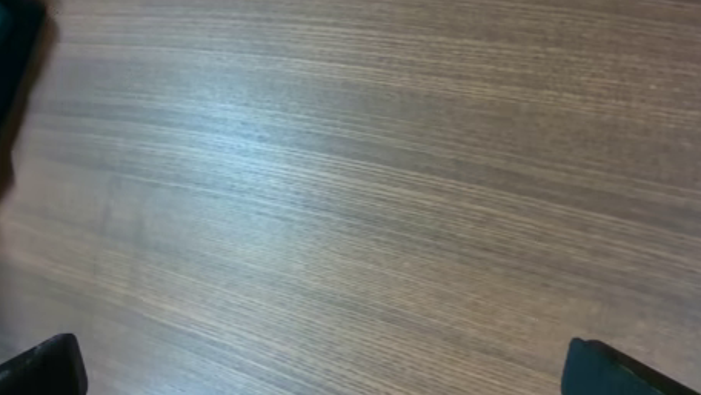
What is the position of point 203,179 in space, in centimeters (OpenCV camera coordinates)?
(-11.4, -1.5, 38.4)

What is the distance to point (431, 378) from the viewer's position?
32.2cm

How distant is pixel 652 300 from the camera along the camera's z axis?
28.6 centimetres

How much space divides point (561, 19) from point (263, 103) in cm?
21.0

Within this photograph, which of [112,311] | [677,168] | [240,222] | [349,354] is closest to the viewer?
[677,168]

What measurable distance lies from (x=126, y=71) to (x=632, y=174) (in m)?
0.387

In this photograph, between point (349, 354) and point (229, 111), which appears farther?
point (229, 111)

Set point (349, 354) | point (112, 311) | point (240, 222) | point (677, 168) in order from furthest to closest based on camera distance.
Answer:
point (112, 311)
point (240, 222)
point (349, 354)
point (677, 168)

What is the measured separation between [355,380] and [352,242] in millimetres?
92

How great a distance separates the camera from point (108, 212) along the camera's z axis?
41.2cm

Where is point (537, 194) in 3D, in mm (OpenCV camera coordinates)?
(114, -2, 308)

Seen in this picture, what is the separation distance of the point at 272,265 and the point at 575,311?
0.653ft

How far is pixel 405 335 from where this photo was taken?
32.9 centimetres

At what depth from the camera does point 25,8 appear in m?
0.430

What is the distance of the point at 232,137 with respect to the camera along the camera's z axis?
0.378 m

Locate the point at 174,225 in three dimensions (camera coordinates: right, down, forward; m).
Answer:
(-0.139, 0.022, 0.390)

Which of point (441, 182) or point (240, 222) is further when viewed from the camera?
point (240, 222)

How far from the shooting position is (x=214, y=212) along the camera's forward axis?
0.379 metres

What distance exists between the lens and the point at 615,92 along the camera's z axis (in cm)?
29.7

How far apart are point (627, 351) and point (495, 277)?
0.081m

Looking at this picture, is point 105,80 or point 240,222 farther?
point 105,80

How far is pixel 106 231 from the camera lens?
41.1cm

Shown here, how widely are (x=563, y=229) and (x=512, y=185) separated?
39 mm
